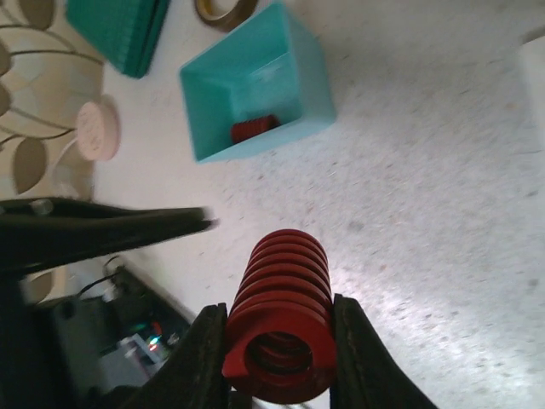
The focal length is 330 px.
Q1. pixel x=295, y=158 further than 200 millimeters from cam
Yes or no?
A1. Yes.

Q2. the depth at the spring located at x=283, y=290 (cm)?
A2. Approx. 8.9 centimeters.

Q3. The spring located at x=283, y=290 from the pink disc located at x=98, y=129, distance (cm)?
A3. Approx. 57.7 centimeters.

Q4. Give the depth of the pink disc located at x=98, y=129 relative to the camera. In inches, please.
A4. Approx. 22.1 inches.

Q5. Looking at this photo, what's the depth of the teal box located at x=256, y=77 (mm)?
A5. Approx. 379 millimeters.

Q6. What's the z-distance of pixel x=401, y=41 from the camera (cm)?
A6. Approx. 28.6 centimeters.

